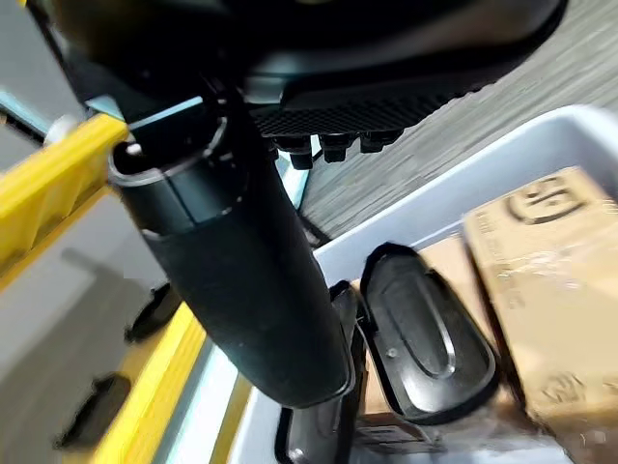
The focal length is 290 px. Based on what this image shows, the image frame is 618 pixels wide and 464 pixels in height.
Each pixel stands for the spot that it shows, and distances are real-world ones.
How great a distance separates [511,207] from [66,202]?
894 mm

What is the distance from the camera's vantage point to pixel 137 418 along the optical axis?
48.0 cm

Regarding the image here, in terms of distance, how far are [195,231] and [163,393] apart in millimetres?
594

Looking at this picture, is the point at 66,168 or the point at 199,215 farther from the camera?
the point at 66,168

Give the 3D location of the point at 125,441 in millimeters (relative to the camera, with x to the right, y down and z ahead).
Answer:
(-288, 313, 456)

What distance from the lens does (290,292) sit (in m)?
0.082

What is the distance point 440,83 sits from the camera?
5.6 cm

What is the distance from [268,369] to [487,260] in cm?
37.5

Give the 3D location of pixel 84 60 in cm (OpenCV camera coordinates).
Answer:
(-3.9, -3.1, 5.0)

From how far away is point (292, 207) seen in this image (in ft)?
0.272

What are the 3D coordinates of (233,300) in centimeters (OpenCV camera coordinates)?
(-2.0, 1.5, 7.7)

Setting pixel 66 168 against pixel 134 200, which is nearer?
pixel 134 200

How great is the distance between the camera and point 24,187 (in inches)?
21.07

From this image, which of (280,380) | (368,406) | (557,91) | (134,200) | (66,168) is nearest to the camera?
(134,200)

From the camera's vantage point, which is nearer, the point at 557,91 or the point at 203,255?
the point at 203,255

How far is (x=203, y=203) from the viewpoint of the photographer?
6.2 cm

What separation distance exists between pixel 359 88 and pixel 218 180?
1.33 inches

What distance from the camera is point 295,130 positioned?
75 mm

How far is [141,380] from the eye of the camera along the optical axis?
0.519m

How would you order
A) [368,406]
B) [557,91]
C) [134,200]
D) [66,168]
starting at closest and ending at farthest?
[134,200] → [368,406] → [66,168] → [557,91]

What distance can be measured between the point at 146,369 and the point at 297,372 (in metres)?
0.558

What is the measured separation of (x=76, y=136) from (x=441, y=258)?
0.783 meters

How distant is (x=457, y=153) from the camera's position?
1280 millimetres
